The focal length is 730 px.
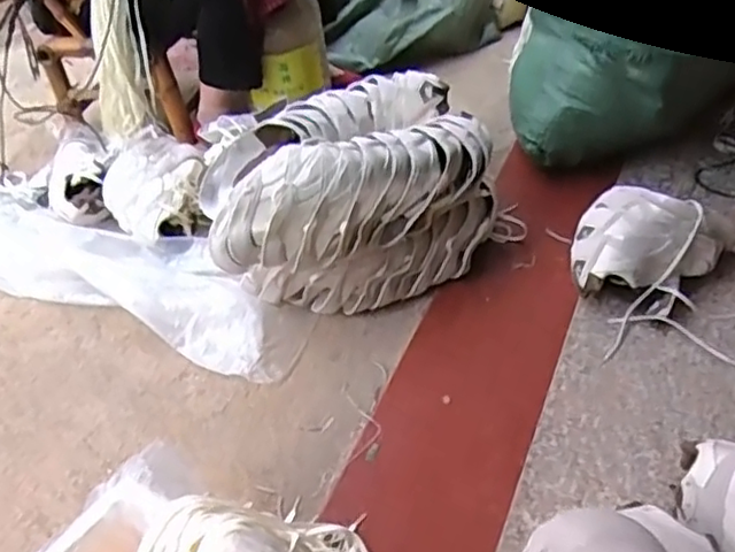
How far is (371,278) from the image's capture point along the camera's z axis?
1140mm

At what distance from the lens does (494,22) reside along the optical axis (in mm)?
1865

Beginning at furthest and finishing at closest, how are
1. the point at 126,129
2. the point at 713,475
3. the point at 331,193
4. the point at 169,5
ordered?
the point at 126,129 > the point at 169,5 > the point at 331,193 > the point at 713,475

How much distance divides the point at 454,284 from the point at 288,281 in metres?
0.267

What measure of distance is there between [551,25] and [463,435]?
80.9cm

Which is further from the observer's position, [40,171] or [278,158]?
[40,171]

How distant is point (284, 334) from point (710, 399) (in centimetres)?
63.1

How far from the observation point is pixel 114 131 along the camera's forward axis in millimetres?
1568

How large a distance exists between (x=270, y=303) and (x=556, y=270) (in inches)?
18.64

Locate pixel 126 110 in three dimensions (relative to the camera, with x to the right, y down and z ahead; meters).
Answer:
(-0.502, -0.344, 1.526)

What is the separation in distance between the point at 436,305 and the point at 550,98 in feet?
1.447

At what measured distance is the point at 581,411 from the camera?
101.9cm

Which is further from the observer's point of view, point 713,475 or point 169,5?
point 169,5

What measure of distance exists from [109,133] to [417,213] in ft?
2.704

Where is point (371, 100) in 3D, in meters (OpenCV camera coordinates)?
(0.007, -0.285, 1.192)

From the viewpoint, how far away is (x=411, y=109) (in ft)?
3.861

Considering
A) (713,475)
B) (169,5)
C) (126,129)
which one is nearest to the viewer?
(713,475)

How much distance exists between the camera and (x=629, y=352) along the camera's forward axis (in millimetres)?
1091

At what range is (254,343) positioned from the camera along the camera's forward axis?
1.114 metres

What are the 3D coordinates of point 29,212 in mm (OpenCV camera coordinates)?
(-665, -125, 1438)

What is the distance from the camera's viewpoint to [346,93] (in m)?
1.203

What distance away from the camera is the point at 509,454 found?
96.2 cm
